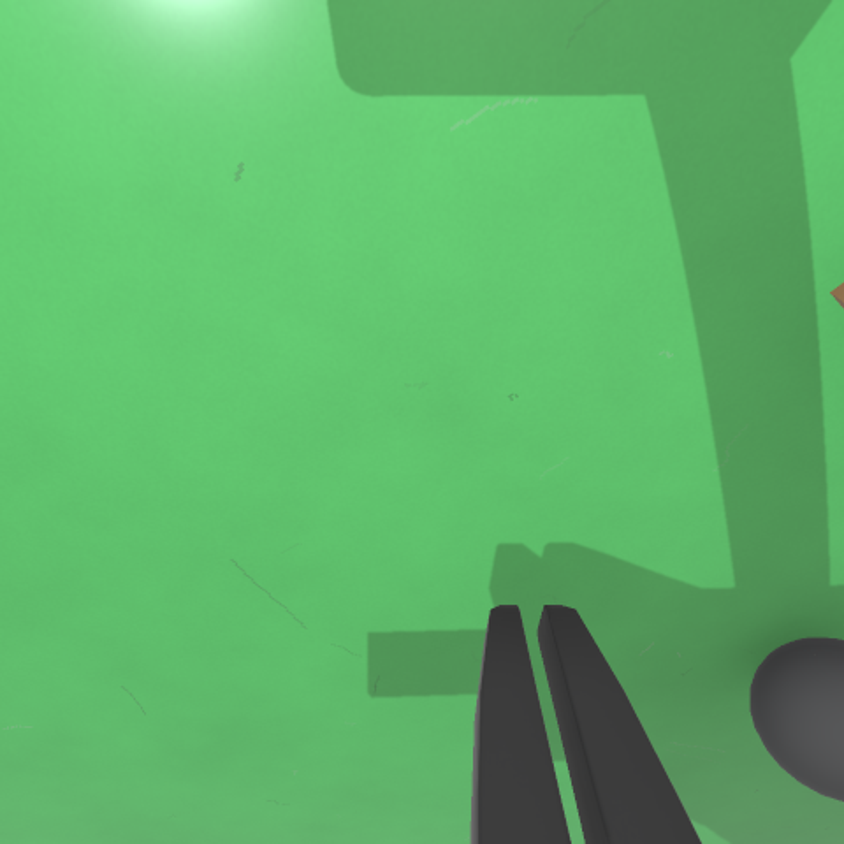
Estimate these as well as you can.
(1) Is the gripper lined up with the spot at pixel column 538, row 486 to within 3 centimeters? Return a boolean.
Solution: true
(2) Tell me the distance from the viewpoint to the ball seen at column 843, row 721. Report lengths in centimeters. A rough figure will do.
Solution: 15
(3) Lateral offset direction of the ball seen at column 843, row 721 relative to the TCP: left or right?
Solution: right
